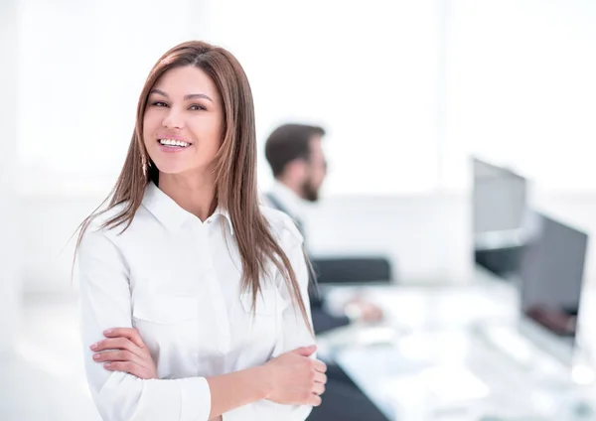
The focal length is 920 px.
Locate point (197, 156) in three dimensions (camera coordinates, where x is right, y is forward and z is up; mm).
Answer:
(-180, 1649, 97)

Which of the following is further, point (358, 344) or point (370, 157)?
point (370, 157)

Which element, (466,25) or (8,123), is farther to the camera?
(466,25)

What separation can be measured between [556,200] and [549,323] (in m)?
3.62

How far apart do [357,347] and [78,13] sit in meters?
3.52

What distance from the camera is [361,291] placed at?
371cm

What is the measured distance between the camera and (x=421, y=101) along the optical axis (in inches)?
250

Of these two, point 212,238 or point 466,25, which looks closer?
point 212,238

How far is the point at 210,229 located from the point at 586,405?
4.71 feet

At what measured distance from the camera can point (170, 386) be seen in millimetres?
1606

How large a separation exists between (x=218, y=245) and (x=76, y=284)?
443 centimetres

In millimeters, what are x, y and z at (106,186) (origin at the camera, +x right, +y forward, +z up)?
(-1262, 6102, 161)

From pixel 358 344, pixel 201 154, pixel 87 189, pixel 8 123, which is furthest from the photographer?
pixel 87 189

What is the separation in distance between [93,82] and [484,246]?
3.20 meters

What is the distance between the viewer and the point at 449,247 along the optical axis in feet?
21.1

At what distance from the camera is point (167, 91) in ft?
5.35

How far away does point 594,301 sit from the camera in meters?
6.05

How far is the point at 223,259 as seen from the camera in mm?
1766

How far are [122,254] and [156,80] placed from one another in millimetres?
318

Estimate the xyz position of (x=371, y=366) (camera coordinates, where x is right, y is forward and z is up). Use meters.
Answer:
(0.23, 2.95, -0.50)

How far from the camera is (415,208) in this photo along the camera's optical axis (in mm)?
6367

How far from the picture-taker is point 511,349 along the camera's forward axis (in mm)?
3137

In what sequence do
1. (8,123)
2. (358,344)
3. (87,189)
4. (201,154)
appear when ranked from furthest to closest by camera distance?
(87,189) > (8,123) > (358,344) > (201,154)
